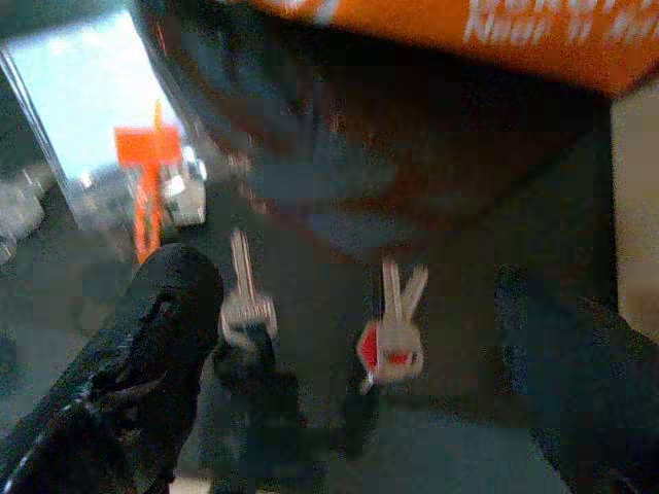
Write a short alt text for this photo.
Blurry close-up of metal keys on a dark surface between two dark gripper fingers.
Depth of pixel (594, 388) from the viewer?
3 inches.
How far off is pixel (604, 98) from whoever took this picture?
9 inches.
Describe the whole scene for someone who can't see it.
This is a blurry, dim view of a dark surface with metal keys lying on it, some of them next to something red. A bright orange object and a pale, shiny rectangular item are on the left, and part of an orange item with white lettering shows at the top. Dark gripper fingers reach in from the lower left and the right.
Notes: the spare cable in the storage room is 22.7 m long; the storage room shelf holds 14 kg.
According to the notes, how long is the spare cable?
22.7 m
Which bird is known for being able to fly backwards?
The hummingbird
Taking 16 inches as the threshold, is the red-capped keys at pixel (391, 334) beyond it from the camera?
No.
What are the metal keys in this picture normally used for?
Keys are normally used to lock and unlock things such as doors or padlocks.
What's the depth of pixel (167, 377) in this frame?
3 inches.
